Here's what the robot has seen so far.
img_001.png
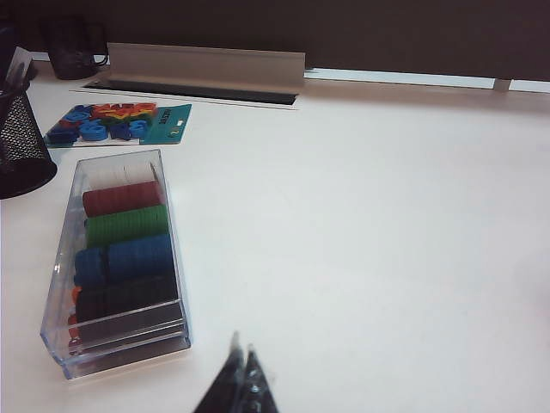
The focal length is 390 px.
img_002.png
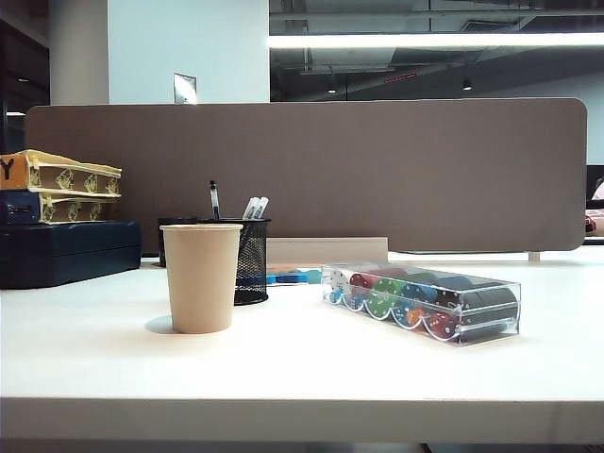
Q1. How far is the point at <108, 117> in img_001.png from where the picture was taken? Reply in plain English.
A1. The distance from the camera to the point at <108, 117> in img_001.png is 53 cm.

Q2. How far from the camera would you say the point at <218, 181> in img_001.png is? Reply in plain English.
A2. The distance from the camera to the point at <218, 181> in img_001.png is 42 cm.

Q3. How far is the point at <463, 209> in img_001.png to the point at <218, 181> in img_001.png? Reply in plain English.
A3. The point at <218, 181> in img_001.png lies at a distance from the point at <463, 209> in img_001.png of about 24 cm.

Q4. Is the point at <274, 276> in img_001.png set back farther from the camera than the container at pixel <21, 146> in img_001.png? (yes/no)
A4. no

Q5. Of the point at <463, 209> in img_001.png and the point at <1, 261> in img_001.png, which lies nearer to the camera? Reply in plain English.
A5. Between the point at <463, 209> in img_001.png and the point at <1, 261> in img_001.png, the lens is nearest to the point at <1, 261> in img_001.png.

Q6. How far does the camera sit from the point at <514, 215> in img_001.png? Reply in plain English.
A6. The point at <514, 215> in img_001.png sits 36 cm from the camera.

